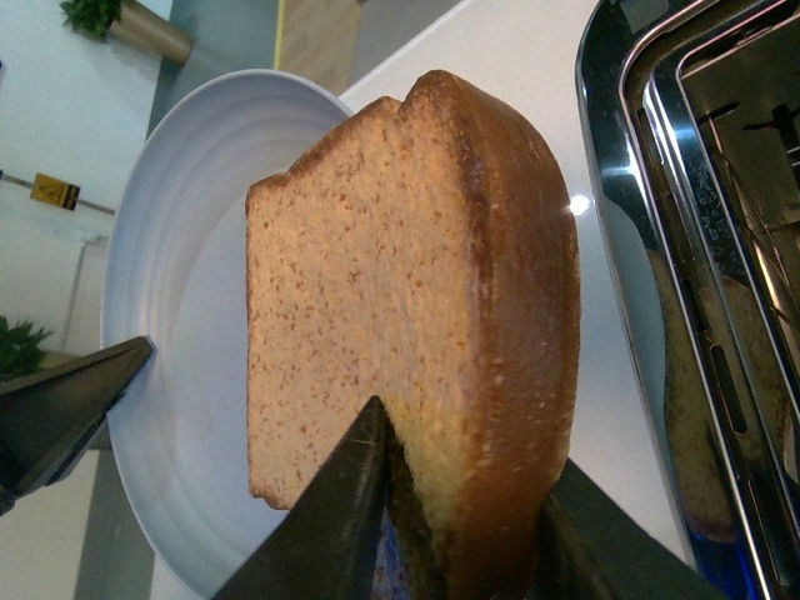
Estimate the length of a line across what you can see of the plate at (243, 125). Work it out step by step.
Actual size ≈ 20.1 cm
Opposite edges: (166, 564), (247, 71)
Size in the image = sqrt((247 - 166)^2 + (564 - 71)^2) = 500 px
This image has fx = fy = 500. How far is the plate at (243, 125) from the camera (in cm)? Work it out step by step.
Distance from the camera = focal length * actual size / size in the image = 500 * 20.1 / 500 = 20.1 cm
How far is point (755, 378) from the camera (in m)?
0.12
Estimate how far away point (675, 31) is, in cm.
14.9
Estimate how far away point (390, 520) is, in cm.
8.7
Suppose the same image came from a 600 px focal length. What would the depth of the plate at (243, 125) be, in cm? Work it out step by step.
Distance from the camera = focal length * actual size / size in the image = 600 * 20.1 / 500 = 24.1 cm
